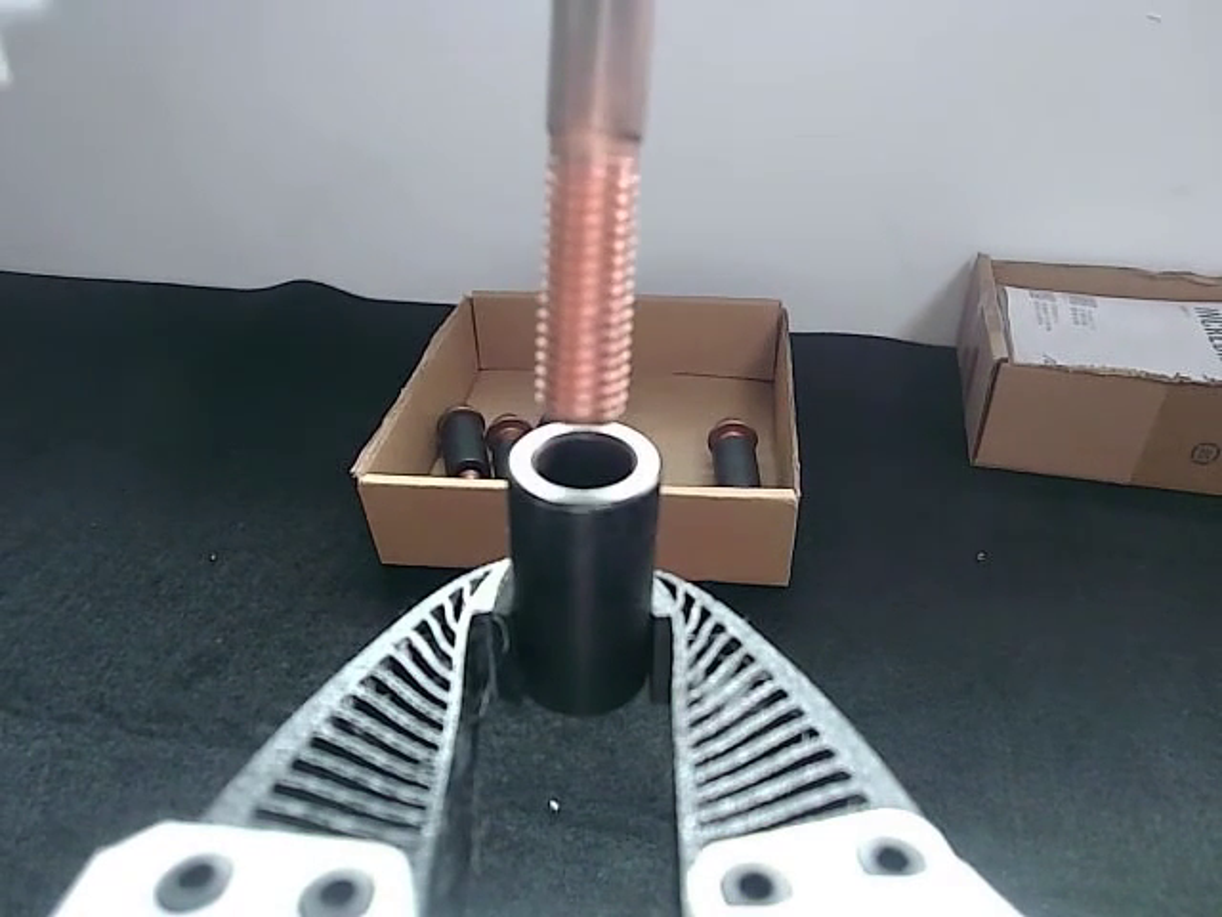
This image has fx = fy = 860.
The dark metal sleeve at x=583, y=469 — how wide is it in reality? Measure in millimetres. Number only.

17

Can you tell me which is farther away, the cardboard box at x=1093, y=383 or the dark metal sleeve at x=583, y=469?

cardboard box

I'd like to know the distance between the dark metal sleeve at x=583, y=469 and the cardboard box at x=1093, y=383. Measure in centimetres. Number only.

30

